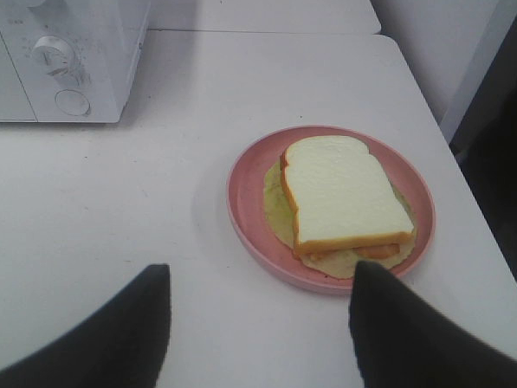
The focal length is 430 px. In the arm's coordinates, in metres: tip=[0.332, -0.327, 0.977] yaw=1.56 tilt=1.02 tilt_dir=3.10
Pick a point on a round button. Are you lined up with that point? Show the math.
Round button: at (72, 102)
Going straight down, the gripper lands: below the image
Offset right in the image: about -0.192 m
Offset up in the image: about 0.320 m
Image right, in the arm's axes = (cos(yaw), sin(yaw)) = (cos(1.56), sin(1.56)) = (0.011, 1.000)
Image up, in the arm's axes = (-sin(yaw), cos(yaw)) = (-1.000, 0.011)
Move = offset right * image right + offset up * image up = -0.192 * (0.011, 1.000) + 0.320 * (-1.000, 0.011) = (-0.322, -0.188) m
Target = tip + move = (0.332, -0.327) + (-0.322, -0.188) = (0.010, -0.515) m
Distance to move = sqrt((-0.322)^2 + (-0.188)^2) = 0.373 m
Lined up (within 0.02 m)? 0.373 >= 0.02, so no
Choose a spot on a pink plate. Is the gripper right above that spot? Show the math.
Pink plate: at (245, 183)
Going straight down, the gripper lands: below the image
Offset right in the image: about 0.003 m
Offset up in the image: about 0.229 m
Image right, in the arm's axes = (cos(yaw), sin(yaw)) = (cos(1.56), sin(1.56)) = (0.011, 1.000)
Image up, in the arm's axes = (-sin(yaw), cos(yaw)) = (-1.000, 0.011)
Move = offset right * image right + offset up * image up = 0.003 * (0.011, 1.000) + 0.229 * (-1.000, 0.011) = (-0.229, 0.006) m
Target = tip + move = (0.332, -0.327) + (-0.229, 0.006) = (0.103, -0.321) m
Distance to move = sqrt((-0.229)^2 + 0.006^2) = 0.229 m
Lined up (within 0.02 m)? 0.229 >= 0.02, so no
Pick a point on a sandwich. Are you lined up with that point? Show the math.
Sandwich: at (335, 209)
Going straight down, the gripper lands: below the image
Offset right in the image: about 0.084 m
Offset up in the image: about 0.171 m
Image right, in the arm's axes = (cos(yaw), sin(yaw)) = (cos(1.56), sin(1.56)) = (0.011, 1.000)
Image up, in the arm's axes = (-sin(yaw), cos(yaw)) = (-1.000, 0.011)
Move = offset right * image right + offset up * image up = 0.084 * (0.011, 1.000) + 0.171 * (-1.000, 0.011) = (-0.170, 0.086) m
Target = tip + move = (0.332, -0.327) + (-0.170, 0.086) = (0.162, -0.241) m
Distance to move = sqrt((-0.170)^2 + 0.086^2) = 0.191 m
Lined up (within 0.02 m)? 0.191 >= 0.02, so no
